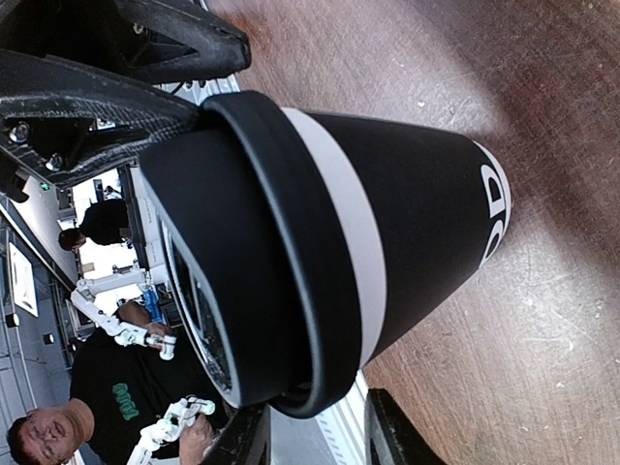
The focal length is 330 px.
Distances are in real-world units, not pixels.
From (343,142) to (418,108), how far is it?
4.09 inches

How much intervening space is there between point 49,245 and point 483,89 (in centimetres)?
457.8

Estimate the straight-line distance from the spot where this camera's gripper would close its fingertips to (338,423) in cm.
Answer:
23.9

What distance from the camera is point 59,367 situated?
325.5cm

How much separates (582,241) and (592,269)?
12 millimetres

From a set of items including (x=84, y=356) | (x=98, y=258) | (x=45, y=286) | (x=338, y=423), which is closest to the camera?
(x=338, y=423)

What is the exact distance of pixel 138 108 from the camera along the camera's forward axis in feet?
0.23

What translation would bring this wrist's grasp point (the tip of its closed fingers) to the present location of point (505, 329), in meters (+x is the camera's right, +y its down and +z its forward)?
(0.088, -0.008, 0.040)

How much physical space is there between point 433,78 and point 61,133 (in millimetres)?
159

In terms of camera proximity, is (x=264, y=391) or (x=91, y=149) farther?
(x=91, y=149)

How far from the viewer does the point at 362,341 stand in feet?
0.20

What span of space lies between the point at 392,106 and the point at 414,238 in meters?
0.12

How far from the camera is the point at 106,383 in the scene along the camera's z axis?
821 mm

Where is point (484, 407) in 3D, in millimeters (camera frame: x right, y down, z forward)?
(94, 98, 146)

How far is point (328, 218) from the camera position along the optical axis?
5.7 cm

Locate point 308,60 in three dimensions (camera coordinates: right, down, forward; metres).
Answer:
(-0.004, -0.120, 0.213)

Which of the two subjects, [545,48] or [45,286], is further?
[45,286]

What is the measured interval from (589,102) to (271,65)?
0.24m

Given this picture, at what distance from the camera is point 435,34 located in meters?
0.13

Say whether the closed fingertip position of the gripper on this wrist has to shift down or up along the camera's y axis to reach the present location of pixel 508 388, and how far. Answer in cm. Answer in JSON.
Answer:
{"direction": "down", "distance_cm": 2.6}

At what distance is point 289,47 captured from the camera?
22.9 centimetres

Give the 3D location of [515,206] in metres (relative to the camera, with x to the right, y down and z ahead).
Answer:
(0.084, -0.010, 0.119)

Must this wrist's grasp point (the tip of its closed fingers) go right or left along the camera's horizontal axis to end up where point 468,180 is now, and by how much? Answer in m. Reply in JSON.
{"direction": "right", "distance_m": 0.044}

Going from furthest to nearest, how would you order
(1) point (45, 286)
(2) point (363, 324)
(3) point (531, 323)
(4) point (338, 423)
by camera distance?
(1) point (45, 286)
(4) point (338, 423)
(3) point (531, 323)
(2) point (363, 324)

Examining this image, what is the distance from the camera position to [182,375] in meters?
0.89

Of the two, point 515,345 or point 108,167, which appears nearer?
point 108,167

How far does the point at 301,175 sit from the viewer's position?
5.7 centimetres
